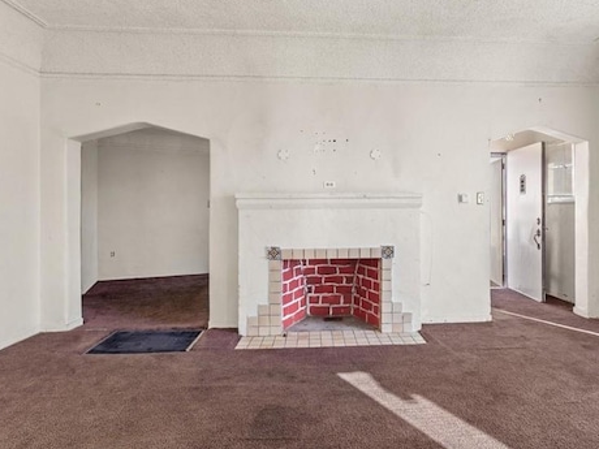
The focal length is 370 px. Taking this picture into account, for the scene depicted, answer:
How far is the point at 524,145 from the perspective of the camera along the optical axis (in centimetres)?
505

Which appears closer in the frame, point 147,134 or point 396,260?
point 396,260

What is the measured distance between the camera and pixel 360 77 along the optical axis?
3.70 metres

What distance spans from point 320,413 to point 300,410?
13cm

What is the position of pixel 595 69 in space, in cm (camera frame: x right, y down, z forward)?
(314, -164, 356)

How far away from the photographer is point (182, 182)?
7047 millimetres

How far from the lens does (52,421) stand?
2343 mm

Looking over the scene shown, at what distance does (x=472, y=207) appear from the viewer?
3765 millimetres

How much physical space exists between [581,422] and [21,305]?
14.8ft

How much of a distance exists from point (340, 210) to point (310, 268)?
80 centimetres

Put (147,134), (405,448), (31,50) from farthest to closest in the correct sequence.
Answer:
(147,134), (31,50), (405,448)

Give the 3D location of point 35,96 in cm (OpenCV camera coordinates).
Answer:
(-252, -124, 384)

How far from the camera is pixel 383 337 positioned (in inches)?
135

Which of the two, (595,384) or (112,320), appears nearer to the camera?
(595,384)

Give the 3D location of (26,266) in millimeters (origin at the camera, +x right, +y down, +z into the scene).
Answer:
(-2543, 381, 3830)

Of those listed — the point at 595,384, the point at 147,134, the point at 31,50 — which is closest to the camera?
the point at 595,384

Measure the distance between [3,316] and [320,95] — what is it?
3507mm

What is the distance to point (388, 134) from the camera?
3752mm

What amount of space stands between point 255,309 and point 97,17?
9.77 feet

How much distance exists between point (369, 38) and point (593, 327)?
363cm

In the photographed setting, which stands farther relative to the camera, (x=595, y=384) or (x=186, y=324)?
(x=186, y=324)

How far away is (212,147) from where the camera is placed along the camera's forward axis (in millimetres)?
3861

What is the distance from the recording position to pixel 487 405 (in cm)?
220
